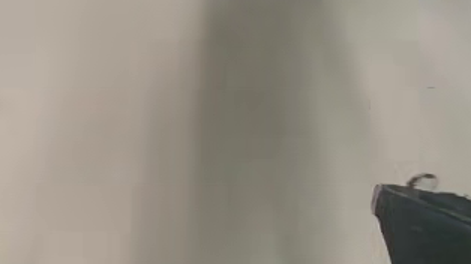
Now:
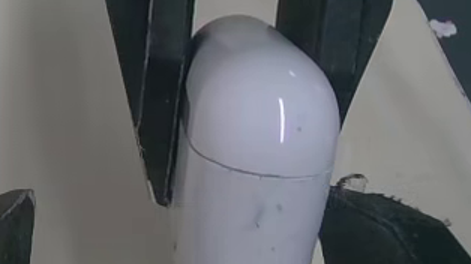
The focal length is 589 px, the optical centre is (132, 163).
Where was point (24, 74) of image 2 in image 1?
[219, 93]
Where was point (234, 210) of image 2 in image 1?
moved
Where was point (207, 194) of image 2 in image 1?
moved
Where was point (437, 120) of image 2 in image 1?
out of view
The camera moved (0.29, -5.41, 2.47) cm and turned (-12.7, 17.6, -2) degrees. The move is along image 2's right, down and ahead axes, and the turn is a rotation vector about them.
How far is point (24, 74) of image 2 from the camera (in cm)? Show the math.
Match in image 1: (219, 93)
Lens distortion: small
Without the rotation = (219, 93) rotated by (12.7, -17.6, 2) degrees = (41, -46)
Shift in y = -46 - 74 = -120 px
Pixels from centre = -46 - 163 = -209 px
Depth = (focal length · move down - pixels from centre · move ahead) / shift = (589 · (-5.41) - (-209) · 2.47) / (-120) = (-3186.49 - (-516.23)) / (-120) = -2670.26 / (-120) = 22.3 cm
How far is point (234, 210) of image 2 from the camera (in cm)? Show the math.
Match in image 1: it moved, so can't triangulate
Estimated depth ≈ 7.8 cm
